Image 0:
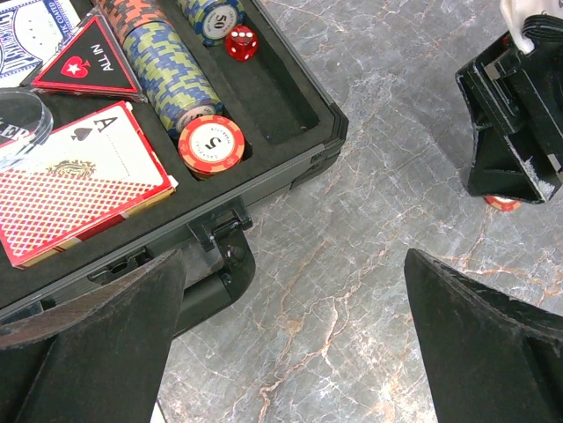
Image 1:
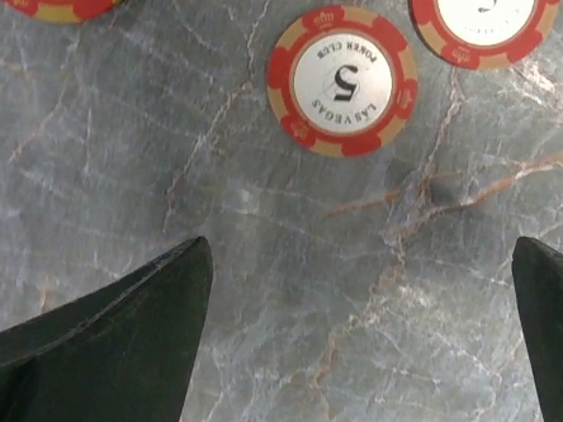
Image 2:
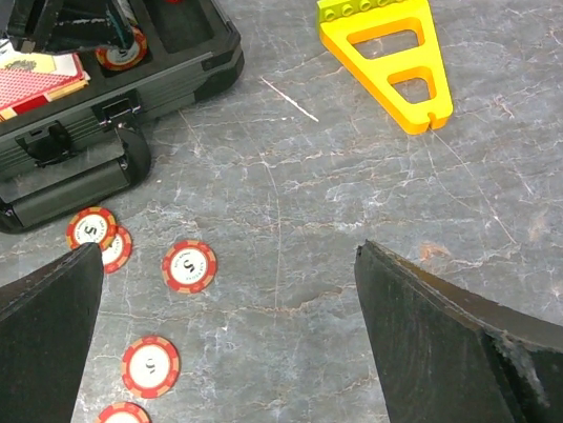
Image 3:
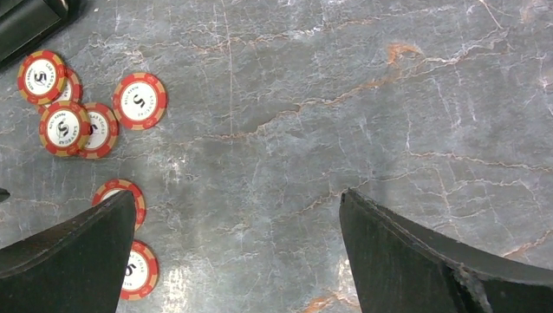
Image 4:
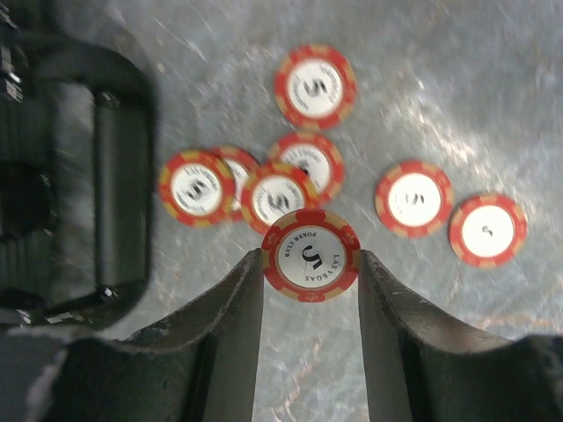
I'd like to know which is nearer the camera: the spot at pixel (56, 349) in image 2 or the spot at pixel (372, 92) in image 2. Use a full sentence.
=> Comparing the spot at pixel (56, 349) in image 2 and the spot at pixel (372, 92) in image 2, the smaller distance from the camera belongs to the spot at pixel (56, 349) in image 2.
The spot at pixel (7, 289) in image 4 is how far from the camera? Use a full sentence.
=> The z-distance from the camera to the spot at pixel (7, 289) in image 4 is 18.1 cm.
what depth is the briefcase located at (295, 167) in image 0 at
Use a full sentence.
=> Looking through the camera, the briefcase located at (295, 167) in image 0 is about 24.7 cm away.
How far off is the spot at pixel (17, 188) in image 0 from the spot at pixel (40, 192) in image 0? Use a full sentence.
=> The Euclidean distance from the spot at pixel (40, 192) in image 0 to the spot at pixel (17, 188) in image 0 measures 1.2 cm.
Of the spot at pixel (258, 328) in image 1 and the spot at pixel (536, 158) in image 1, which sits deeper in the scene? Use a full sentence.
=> Of the two, the spot at pixel (258, 328) in image 1 and the spot at pixel (536, 158) in image 1, the farther is the spot at pixel (258, 328) in image 1.
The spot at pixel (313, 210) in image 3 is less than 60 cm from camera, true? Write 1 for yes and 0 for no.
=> 1
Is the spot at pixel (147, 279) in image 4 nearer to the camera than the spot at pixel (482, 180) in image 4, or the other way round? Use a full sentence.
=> Between the spot at pixel (482, 180) in image 4 and the spot at pixel (147, 279) in image 4, the one more in the foreground is the spot at pixel (482, 180) in image 4.
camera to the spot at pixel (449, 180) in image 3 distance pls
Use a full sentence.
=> The spot at pixel (449, 180) in image 3 lies at roughly 22.9 cm from the camera.
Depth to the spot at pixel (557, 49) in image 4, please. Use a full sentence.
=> The spot at pixel (557, 49) in image 4 sits 16.8 cm from the camera.
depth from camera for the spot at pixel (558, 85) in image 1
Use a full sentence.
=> From the lens, the spot at pixel (558, 85) in image 1 is about 14.1 cm away.
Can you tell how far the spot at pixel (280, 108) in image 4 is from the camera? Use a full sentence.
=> The distance between the lens and the spot at pixel (280, 108) in image 4 is 18.9 cm.
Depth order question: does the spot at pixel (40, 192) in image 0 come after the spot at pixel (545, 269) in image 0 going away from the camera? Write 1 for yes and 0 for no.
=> 0
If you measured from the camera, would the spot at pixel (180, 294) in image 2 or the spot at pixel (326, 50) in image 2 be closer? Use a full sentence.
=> Out of the spot at pixel (180, 294) in image 2 and the spot at pixel (326, 50) in image 2, closest to the camera is the spot at pixel (180, 294) in image 2.
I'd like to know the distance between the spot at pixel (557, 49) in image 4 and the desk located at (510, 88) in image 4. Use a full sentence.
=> From the spot at pixel (557, 49) in image 4 to the desk located at (510, 88) in image 4 it is 2.7 cm.
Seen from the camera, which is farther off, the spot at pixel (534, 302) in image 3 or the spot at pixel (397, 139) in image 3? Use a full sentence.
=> In terms of distance to the camera, between the spot at pixel (534, 302) in image 3 and the spot at pixel (397, 139) in image 3 the larger belongs to the spot at pixel (397, 139) in image 3.
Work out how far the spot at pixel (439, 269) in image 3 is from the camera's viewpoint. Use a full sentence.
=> Along the camera's viewing axis, the spot at pixel (439, 269) in image 3 is 7.9 cm out.
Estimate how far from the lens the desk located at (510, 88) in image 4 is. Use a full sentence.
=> Measured from the camera, the desk located at (510, 88) in image 4 is 17.4 cm away.
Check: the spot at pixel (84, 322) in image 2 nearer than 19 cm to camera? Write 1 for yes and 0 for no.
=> 1
